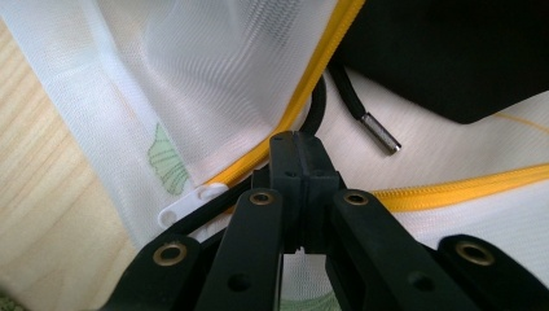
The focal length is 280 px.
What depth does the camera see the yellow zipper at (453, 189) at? The yellow zipper at (453, 189) sits about 10.0 centimeters away.
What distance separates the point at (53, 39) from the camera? Looks like 12.4 centimeters.
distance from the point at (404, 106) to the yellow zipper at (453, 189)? That's roughly 3.9 centimeters.
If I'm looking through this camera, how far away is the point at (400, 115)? Maybe 11.8 centimeters.
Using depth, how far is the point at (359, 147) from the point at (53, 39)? About 14.2 centimeters.
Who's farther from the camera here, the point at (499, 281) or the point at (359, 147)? The point at (359, 147) lies farther out.
